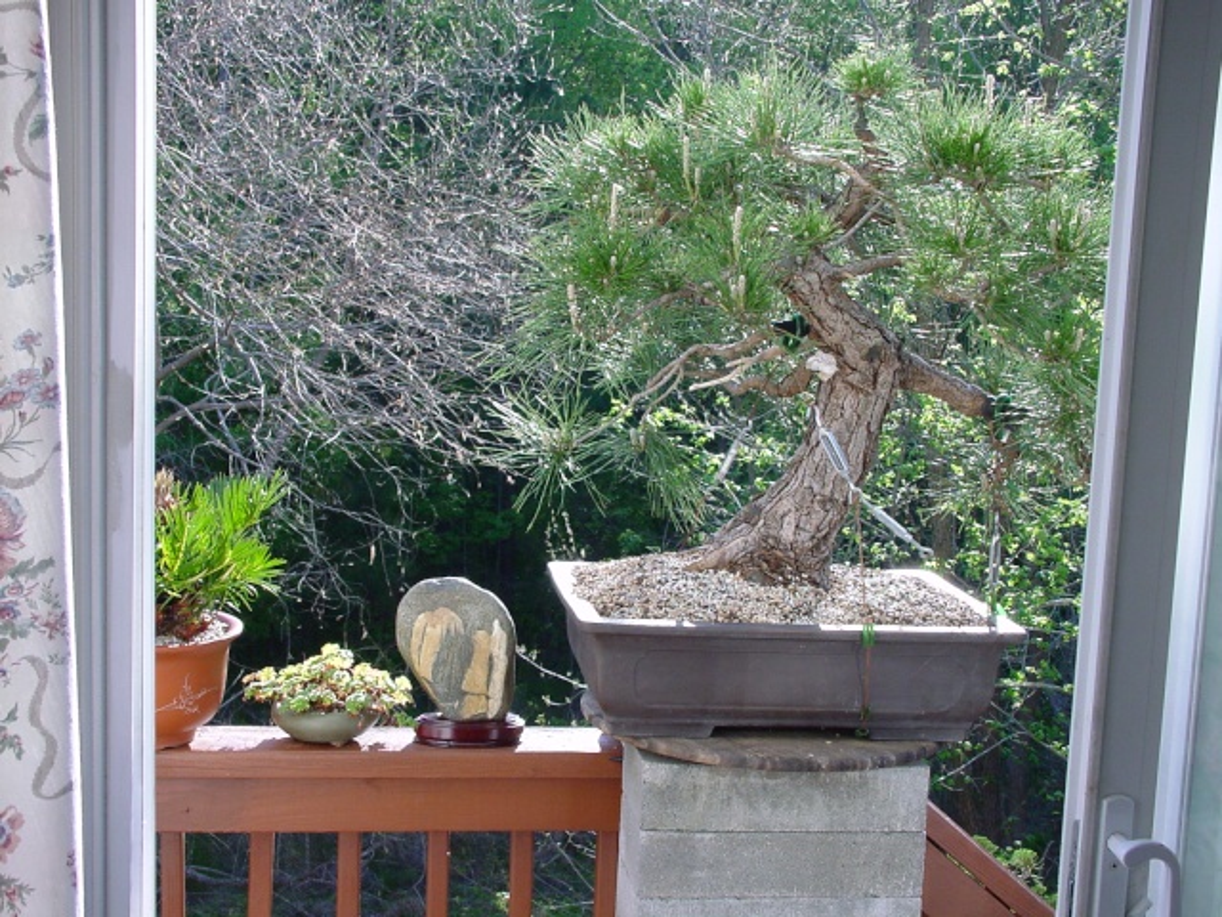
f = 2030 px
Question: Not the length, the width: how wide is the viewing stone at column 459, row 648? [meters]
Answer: 0.161 meters.

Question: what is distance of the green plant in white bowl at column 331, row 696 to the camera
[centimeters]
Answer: 288.6 centimeters.

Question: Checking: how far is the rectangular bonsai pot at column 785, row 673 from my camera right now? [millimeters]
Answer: 2750 millimeters.

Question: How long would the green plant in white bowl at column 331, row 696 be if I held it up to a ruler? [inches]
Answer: 9.4 inches.

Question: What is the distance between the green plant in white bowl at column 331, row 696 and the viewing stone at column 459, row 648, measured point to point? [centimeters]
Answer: 19.4 centimeters.

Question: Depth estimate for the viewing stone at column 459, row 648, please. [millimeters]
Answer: 2917 millimeters.

